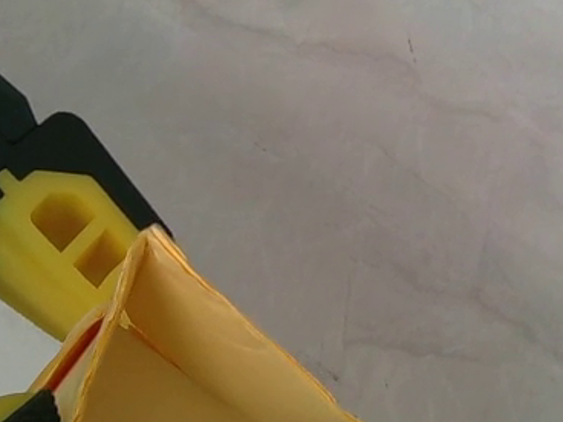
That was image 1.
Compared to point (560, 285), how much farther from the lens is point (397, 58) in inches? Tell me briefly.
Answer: 2.1 in farther.
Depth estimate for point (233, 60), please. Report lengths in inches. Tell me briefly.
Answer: Roughly 13.6 in from the viewpoint.
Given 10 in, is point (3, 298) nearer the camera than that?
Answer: Yes.
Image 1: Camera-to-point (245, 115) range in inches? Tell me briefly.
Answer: About 13.1 in from the camera.
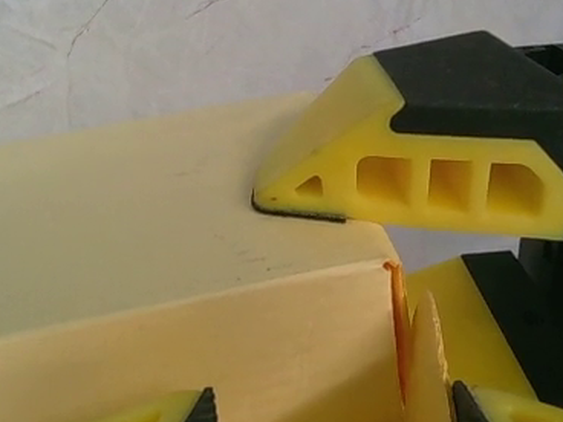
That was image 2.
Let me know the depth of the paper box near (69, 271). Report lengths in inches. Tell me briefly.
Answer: 4.5 in from the camera.
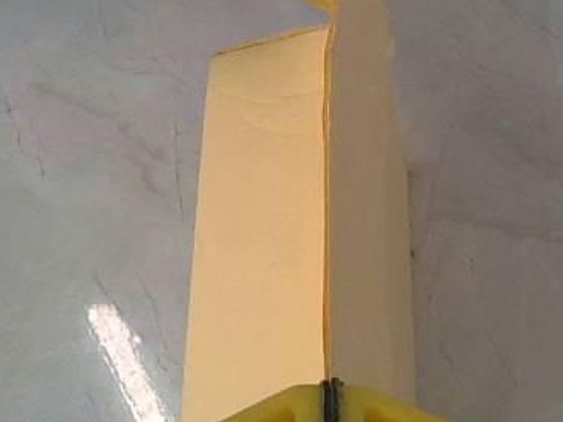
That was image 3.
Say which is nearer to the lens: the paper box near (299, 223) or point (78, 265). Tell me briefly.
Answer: It looks like the paper box near (299, 223) is nearer.
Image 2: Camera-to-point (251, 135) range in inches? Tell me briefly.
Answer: Its depth is about 6.3 in.
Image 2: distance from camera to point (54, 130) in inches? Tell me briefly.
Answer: The camera is 9.8 in from point (54, 130).
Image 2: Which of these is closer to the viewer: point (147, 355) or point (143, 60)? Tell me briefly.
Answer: point (147, 355)
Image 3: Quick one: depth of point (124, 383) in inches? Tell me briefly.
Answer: Its depth is about 10.3 in.
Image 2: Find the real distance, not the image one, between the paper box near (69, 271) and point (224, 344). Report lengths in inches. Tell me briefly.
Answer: Approximately 1.3 in.
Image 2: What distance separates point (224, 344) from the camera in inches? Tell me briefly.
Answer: Somewhere near 4.2 in.
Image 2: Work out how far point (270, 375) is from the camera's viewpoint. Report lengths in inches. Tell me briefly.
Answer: 4.4 in or so.
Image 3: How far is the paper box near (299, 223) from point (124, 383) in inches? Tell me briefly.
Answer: Straight line: 6.1 in.
